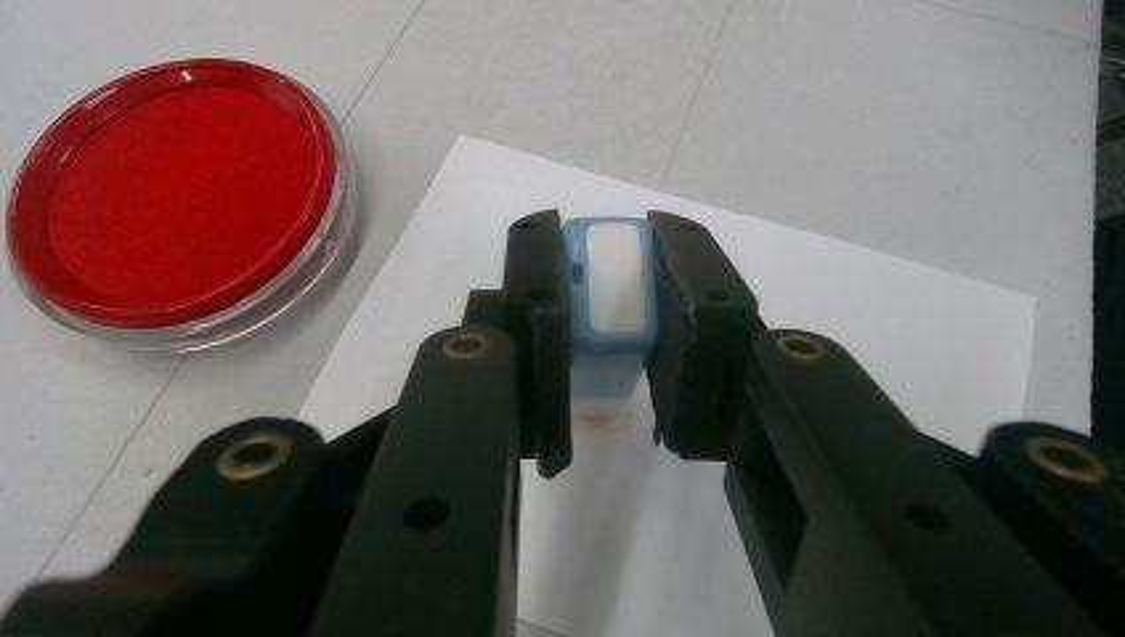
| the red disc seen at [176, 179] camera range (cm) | 14 |
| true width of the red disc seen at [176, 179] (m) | 0.07 |
